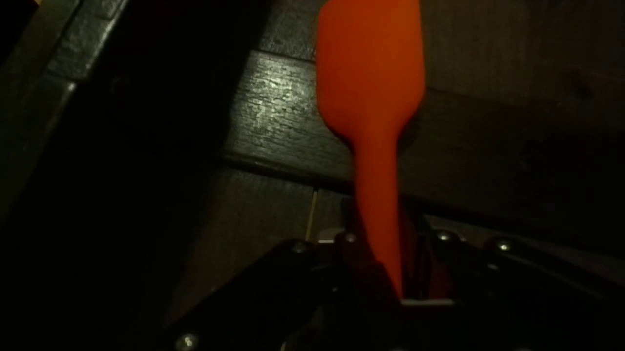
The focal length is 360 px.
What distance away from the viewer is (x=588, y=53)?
0.704 feet

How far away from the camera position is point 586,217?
0.598 ft

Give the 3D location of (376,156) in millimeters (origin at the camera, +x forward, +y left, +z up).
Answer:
(167, -29, 10)

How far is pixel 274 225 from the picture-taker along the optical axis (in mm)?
175

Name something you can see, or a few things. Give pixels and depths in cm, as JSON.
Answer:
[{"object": "orange spatula", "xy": [374, 141], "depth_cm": 16.8}]

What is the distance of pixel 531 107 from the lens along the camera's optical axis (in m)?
0.201

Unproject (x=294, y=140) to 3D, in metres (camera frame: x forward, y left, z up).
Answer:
(0.188, 0.011, 0.020)

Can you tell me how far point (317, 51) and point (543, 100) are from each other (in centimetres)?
13.0

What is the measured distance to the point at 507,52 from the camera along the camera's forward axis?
0.212 m

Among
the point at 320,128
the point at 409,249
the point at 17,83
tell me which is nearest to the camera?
the point at 17,83

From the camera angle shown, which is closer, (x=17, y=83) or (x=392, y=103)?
(x=17, y=83)

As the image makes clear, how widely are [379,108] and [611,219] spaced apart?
0.432 feet

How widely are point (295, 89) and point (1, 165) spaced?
5.28 inches

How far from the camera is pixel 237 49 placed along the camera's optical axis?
203 millimetres

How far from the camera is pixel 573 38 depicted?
0.218 m

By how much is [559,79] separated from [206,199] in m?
0.209

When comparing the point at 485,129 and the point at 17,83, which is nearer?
the point at 17,83

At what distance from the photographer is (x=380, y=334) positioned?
0.243 feet
